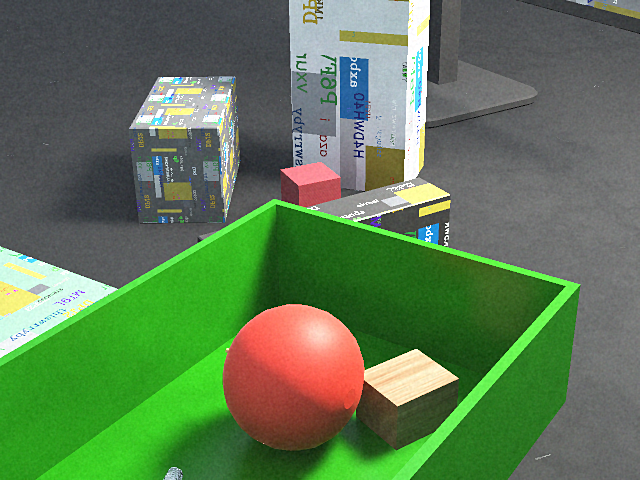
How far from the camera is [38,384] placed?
0.46 metres

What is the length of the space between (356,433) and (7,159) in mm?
505

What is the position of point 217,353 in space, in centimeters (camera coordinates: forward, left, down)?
(57.1, 6.2, 6.8)

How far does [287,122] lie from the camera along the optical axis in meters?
0.94

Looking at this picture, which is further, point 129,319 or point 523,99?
point 523,99

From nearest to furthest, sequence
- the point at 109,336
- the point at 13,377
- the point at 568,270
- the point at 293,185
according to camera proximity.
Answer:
the point at 13,377
the point at 109,336
the point at 568,270
the point at 293,185

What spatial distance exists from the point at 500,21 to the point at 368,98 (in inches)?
23.86

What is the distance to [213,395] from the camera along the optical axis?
1.749 feet

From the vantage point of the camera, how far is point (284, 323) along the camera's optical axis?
0.46m

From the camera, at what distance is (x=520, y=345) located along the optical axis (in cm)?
44.4

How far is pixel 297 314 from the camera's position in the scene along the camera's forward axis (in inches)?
18.47

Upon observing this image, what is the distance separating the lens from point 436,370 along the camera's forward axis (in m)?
0.50

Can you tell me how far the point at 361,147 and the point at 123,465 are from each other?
371mm

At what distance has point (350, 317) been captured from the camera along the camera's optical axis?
590 millimetres

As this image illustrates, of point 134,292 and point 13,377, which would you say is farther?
point 134,292

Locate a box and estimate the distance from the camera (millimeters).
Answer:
[186,150], 711 millimeters

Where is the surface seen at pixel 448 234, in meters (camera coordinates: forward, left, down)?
(0.693, -0.094, -0.004)

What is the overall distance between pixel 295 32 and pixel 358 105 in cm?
7.6
